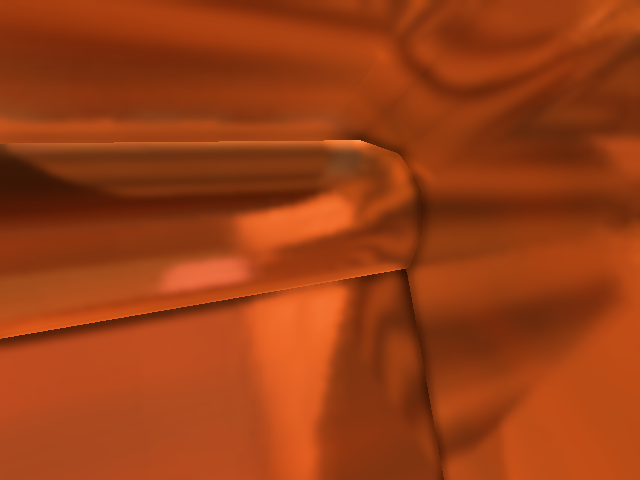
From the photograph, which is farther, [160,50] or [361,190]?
[361,190]

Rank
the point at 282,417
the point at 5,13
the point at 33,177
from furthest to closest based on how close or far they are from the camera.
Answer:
the point at 282,417
the point at 33,177
the point at 5,13

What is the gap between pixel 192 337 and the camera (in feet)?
0.363

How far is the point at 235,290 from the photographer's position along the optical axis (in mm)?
113

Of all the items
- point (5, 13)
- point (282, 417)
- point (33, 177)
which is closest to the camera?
point (5, 13)

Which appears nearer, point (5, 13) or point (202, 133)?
point (5, 13)

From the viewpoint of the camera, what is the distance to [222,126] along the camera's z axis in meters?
0.118

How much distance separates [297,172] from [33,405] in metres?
0.113

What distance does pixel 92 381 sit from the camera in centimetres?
10.0

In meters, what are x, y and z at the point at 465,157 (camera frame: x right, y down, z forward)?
(0.049, -0.028, 0.103)

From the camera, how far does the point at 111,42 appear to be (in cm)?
7.2

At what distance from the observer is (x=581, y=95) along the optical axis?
0.229 feet

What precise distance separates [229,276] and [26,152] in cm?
7.3

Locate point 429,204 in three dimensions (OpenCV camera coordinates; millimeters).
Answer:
(44, -14, 122)

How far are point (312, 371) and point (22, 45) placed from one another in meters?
0.128

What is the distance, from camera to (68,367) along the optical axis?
0.098 m

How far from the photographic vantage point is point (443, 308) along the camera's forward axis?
4.79 inches

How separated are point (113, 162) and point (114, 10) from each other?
46 mm

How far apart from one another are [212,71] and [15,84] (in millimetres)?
51

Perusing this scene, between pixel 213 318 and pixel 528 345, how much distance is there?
10.4cm

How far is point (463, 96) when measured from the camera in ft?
0.311

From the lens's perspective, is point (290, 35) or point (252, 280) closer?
point (290, 35)

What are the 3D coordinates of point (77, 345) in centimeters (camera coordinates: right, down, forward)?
(-8.0, 3.5, 10.0)
